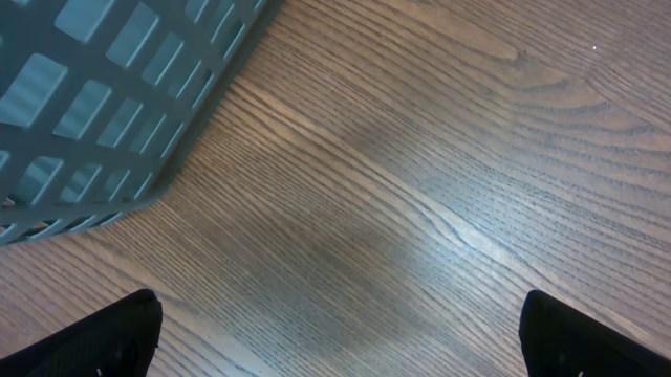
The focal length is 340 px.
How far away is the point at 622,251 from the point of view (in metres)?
0.226

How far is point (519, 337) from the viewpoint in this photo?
8.5 cm

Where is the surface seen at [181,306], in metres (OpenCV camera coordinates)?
(-0.115, 0.087, 0.251)

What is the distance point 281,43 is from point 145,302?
8.80 inches

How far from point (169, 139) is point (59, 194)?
70mm

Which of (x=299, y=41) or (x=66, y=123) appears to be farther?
(x=299, y=41)

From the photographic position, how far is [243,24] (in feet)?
0.689

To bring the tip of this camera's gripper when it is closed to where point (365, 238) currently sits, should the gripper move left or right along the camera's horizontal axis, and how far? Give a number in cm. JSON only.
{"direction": "right", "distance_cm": 2.1}

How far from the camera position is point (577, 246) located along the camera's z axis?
228mm

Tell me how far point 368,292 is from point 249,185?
11.6cm

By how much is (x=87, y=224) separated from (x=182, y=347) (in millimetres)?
116

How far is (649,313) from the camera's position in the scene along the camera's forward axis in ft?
0.724

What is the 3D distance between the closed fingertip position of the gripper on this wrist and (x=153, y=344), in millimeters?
50

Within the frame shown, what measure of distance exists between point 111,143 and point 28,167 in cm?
3.5

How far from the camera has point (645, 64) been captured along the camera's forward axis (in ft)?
0.770

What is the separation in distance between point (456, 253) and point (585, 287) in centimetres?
8.7

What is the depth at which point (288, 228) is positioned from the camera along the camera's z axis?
0.248 meters

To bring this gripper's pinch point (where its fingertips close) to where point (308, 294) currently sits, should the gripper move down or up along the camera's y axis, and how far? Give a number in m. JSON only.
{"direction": "down", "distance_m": 0.041}

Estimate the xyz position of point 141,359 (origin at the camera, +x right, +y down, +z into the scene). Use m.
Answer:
(-0.050, 0.043, 0.085)

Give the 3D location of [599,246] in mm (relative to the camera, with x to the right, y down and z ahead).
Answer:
(177, 38, 227)

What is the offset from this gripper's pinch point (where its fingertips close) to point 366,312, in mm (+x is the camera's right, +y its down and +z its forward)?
(21, 52, 143)

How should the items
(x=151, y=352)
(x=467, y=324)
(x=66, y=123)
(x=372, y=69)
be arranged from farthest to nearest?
(x=372, y=69) → (x=467, y=324) → (x=66, y=123) → (x=151, y=352)

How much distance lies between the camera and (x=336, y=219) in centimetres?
24.5

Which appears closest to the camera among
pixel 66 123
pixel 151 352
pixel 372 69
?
pixel 151 352

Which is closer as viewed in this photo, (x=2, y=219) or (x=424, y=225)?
(x=2, y=219)

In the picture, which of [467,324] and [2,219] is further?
[467,324]

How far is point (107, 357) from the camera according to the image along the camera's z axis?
0.244 feet
